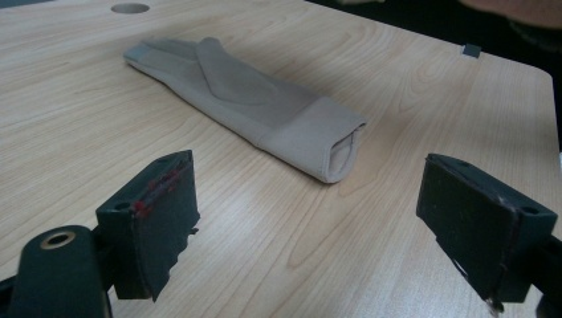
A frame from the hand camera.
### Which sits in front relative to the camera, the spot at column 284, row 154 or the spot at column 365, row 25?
The spot at column 284, row 154

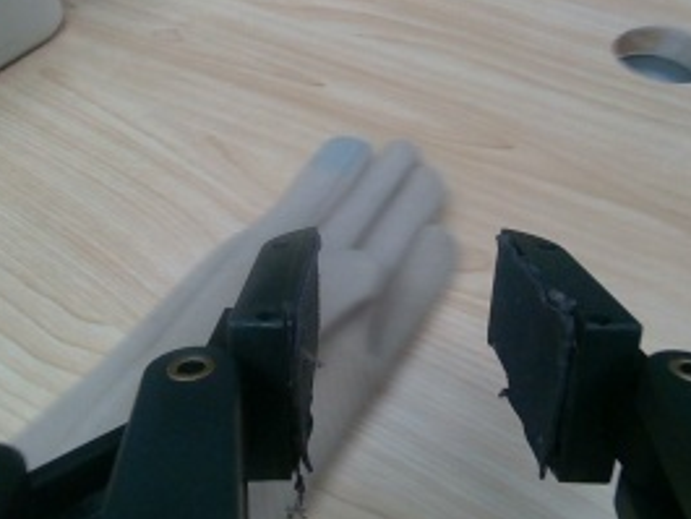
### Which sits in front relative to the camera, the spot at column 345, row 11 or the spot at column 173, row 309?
The spot at column 173, row 309

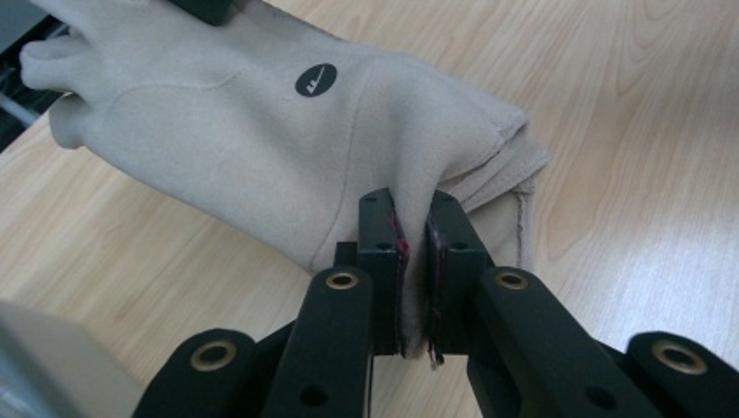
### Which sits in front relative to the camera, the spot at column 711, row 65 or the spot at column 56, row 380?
The spot at column 56, row 380

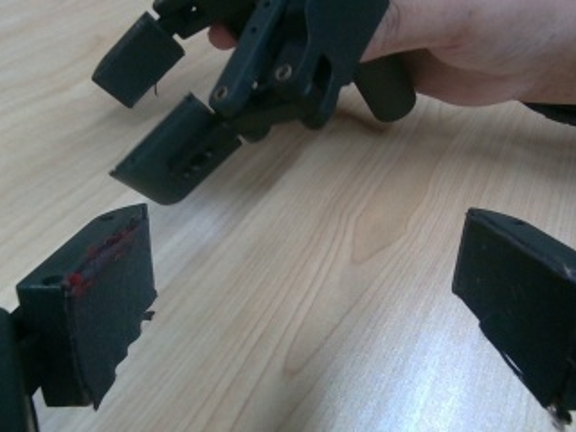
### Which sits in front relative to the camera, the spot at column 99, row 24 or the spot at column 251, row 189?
The spot at column 251, row 189

